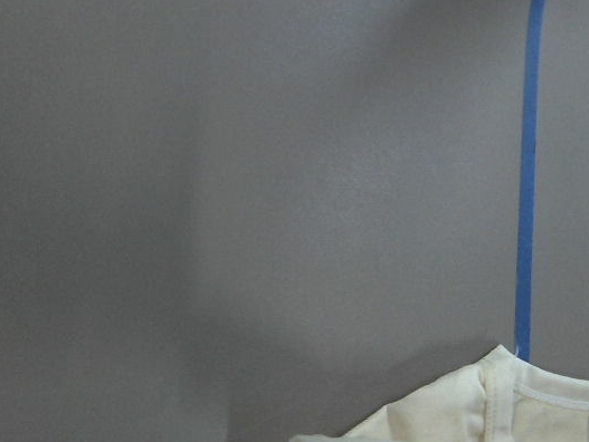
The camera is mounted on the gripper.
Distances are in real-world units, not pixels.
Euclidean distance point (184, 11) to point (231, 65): 3.2 cm
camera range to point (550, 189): 29.2 cm
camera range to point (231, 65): 24.1 cm
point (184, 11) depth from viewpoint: 23.9 cm
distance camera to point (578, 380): 27.1 cm
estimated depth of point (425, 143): 26.9 cm
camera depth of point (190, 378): 20.9 cm
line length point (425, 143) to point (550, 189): 8.3 cm
